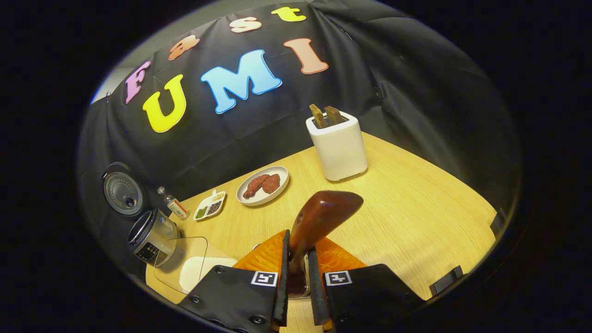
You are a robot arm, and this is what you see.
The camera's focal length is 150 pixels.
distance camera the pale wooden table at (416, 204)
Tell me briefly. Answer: About 21.9cm from the camera.
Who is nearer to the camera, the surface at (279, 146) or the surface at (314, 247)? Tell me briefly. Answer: The surface at (314, 247) is nearer the lens.
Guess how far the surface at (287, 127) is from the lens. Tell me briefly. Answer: The depth is 71.4cm.
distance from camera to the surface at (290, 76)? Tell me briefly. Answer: Its depth is about 59.7cm.
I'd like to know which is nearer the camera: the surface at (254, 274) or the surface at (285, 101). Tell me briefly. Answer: It's the surface at (254, 274).
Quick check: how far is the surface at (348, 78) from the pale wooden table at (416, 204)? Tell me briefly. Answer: Looks like 74.6cm.
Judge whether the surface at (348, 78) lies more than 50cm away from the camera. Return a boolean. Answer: True
